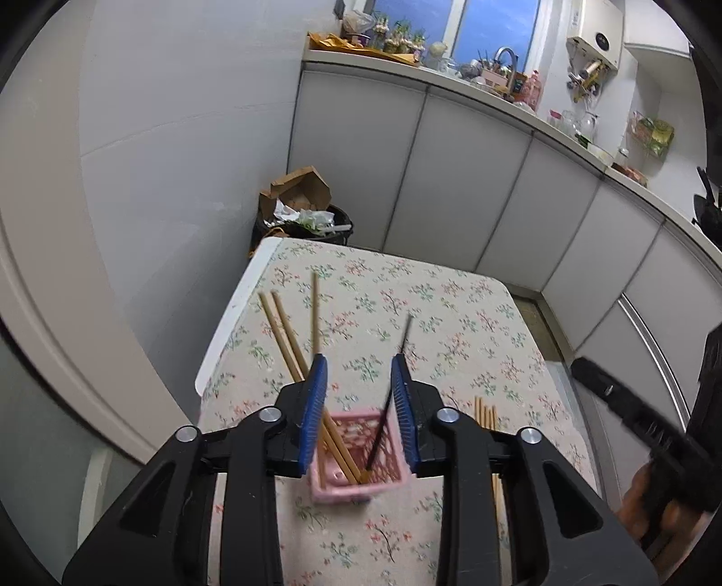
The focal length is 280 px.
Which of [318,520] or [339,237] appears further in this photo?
[339,237]

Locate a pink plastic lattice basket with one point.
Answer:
(357, 469)

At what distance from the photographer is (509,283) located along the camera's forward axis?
1132mm

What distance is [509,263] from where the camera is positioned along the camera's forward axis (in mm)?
1066

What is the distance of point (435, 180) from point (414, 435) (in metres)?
0.941

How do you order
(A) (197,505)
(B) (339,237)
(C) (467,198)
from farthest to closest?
(C) (467,198), (B) (339,237), (A) (197,505)

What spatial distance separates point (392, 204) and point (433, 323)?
0.589 metres

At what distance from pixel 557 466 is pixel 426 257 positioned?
1.066 m

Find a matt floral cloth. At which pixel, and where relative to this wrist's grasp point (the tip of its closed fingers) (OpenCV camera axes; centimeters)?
(406, 307), offset (8.3, -1.3, 37.1)

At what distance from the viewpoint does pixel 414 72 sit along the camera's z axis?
626 millimetres

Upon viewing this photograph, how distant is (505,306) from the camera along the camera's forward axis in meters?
0.570

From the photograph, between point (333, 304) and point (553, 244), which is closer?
point (333, 304)

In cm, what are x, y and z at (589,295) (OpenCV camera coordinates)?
(89.7, 0.2, 82.4)

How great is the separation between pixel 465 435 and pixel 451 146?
3.069 feet

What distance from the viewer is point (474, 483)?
0.165 feet

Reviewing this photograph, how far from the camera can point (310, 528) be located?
210 millimetres

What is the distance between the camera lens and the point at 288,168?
873 millimetres

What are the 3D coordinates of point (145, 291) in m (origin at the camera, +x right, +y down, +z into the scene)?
(-0.311, -0.006, 0.314)

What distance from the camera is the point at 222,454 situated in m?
0.062
